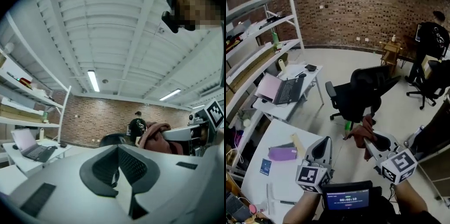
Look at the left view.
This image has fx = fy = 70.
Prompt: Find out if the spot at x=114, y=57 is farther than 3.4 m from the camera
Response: No

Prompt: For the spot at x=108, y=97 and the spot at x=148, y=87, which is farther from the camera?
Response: spot at x=108, y=97

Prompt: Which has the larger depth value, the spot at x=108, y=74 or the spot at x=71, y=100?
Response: spot at x=71, y=100

